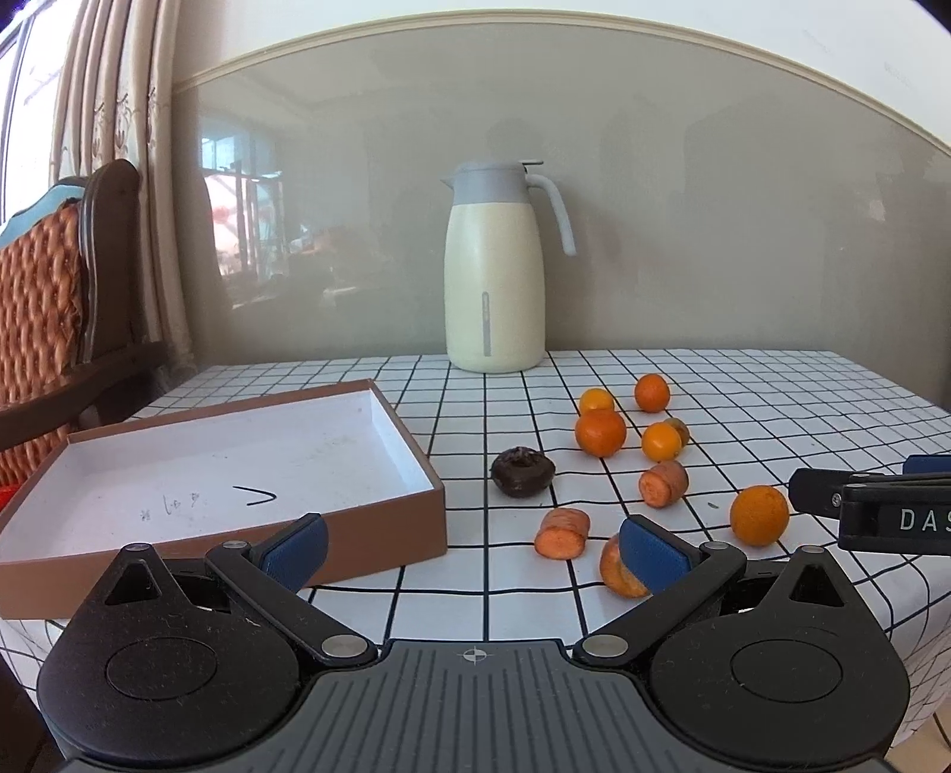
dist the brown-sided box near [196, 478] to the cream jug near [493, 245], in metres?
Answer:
Approximately 0.402 m.
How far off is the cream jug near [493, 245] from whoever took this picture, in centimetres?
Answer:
Close to 50.0 cm.
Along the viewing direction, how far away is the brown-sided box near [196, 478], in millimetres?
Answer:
Approximately 316 mm.
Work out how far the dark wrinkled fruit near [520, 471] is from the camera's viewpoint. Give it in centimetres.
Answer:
The camera is 29.3 cm from the dark wrinkled fruit near [520, 471].
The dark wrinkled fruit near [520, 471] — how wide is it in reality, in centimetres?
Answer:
3.8 cm
